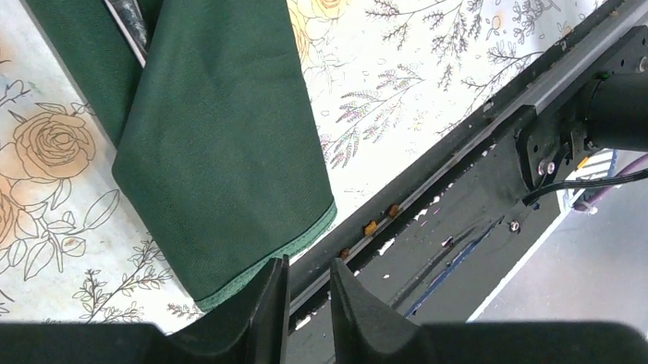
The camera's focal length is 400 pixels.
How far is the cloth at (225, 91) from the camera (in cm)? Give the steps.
Actual span ≈ 8.6 cm
Endpoints: (117, 146), (297, 55)
Apparent span = sqrt((297 - 117)^2 + (146 - 55)^2) = 202 px
Depth = focal length * actual span / apparent span = 400 * 8.6 / 202 = 17.0 cm
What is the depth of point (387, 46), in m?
0.228
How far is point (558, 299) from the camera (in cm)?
41.8
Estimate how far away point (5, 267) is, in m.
0.154
